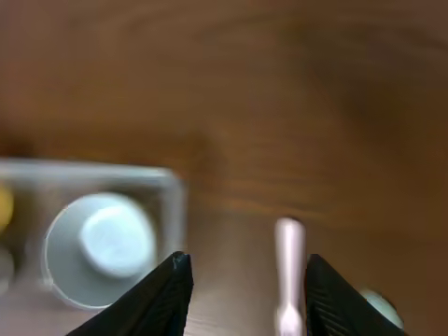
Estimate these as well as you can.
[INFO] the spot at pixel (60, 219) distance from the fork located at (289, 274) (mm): 275
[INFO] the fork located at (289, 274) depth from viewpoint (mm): 371
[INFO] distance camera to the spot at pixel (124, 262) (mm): 377
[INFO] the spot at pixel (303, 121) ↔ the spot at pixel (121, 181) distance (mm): 257
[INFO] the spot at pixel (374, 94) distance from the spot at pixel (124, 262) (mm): 390
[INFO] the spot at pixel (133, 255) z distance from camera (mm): 377
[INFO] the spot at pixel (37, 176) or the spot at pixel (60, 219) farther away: spot at pixel (37, 176)
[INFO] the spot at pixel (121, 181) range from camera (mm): 416
